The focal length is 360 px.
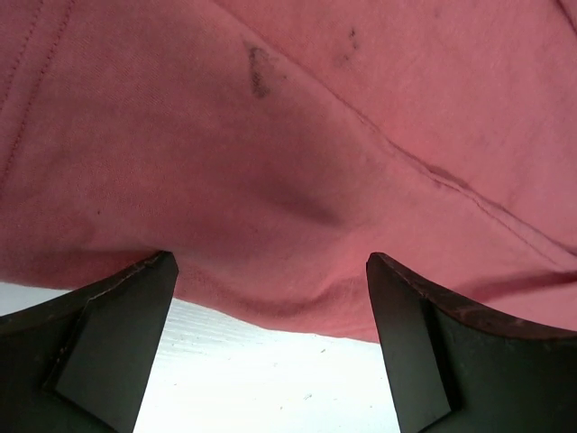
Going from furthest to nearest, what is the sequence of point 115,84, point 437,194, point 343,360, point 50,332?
point 343,360 → point 437,194 → point 115,84 → point 50,332

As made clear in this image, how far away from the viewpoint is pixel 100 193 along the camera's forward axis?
125 mm

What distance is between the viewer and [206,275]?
0.158m

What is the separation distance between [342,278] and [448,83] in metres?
0.102

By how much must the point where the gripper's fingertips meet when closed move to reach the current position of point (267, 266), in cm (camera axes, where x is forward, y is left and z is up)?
(1.6, 0.1, -0.5)

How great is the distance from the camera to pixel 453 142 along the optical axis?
0.540ft

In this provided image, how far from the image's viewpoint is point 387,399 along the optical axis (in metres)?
0.273

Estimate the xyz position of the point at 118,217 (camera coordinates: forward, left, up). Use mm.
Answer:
(132, 61, 1)

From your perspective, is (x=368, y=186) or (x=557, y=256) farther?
(x=557, y=256)

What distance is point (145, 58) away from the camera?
11.0 cm

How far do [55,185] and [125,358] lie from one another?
62mm

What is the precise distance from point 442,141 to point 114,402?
163mm

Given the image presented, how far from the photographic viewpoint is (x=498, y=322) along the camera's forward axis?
0.243ft

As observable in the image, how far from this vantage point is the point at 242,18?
11.4cm

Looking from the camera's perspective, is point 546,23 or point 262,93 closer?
point 262,93

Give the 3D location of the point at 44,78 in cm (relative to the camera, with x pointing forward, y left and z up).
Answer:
(10.4, 7.0, 4.2)

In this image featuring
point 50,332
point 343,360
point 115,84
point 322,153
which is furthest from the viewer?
point 343,360

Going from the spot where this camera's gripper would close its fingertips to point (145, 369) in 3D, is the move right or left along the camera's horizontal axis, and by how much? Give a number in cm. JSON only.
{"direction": "left", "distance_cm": 4.2}

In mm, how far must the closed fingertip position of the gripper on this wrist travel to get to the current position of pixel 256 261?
14

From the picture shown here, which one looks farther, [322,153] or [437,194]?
[437,194]

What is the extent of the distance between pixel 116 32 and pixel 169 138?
0.035 metres

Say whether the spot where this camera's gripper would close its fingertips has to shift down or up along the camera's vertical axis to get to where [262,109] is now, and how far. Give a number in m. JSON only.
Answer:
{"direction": "up", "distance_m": 0.057}

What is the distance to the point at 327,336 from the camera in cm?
20.8

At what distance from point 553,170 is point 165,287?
8.30 inches

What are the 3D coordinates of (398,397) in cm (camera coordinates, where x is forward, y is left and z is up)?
(11.0, -3.7, -5.6)

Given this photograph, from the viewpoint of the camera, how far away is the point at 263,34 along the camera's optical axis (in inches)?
4.66

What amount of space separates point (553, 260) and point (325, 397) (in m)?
0.178
